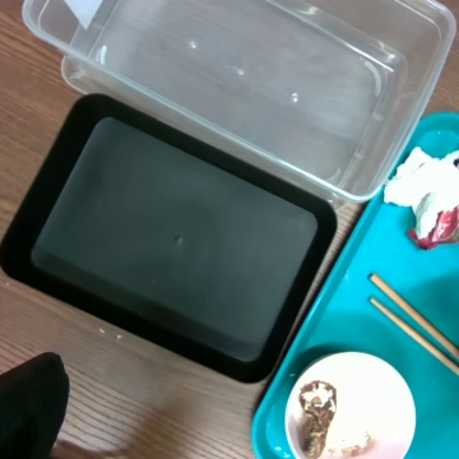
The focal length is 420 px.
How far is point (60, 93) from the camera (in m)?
0.414
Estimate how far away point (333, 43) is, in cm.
43.8
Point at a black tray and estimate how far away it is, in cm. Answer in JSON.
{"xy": [165, 236], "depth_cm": 41.3}
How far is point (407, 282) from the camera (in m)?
0.432
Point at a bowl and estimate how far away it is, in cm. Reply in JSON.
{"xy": [374, 395], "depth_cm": 40.0}
